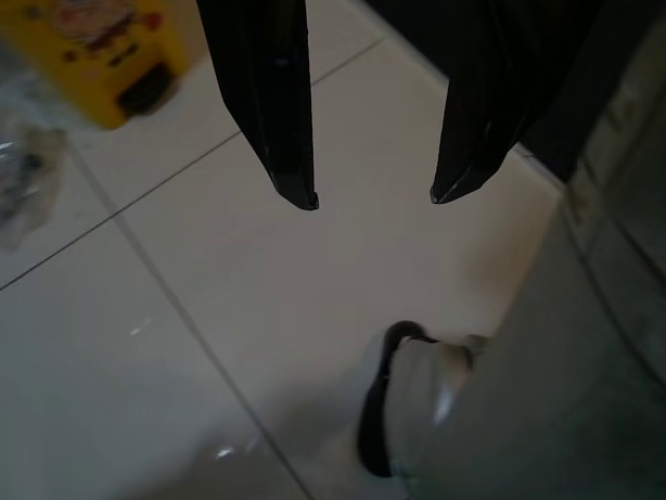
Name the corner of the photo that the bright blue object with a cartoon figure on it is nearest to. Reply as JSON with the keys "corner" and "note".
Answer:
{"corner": "upper left", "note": "The object with the cartoon figure is yellow, not bright blue."}
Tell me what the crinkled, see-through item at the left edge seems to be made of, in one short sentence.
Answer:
It seems to be made of thin, clear plastic.
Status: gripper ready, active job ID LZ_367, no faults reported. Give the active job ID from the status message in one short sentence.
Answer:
The active job ID is LZ_367.
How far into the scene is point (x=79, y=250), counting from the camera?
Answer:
About 618 millimeters.
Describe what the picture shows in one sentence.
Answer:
Two dark gripper fingers point down over a pale tiled floor, with a yellow object at the upper left, a clear plastic wrapping at the left edge, and a blurry person's leg and shoe at the lower right.
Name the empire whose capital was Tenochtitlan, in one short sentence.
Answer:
Tenochtitlan was the capital of the Aztec Empire.
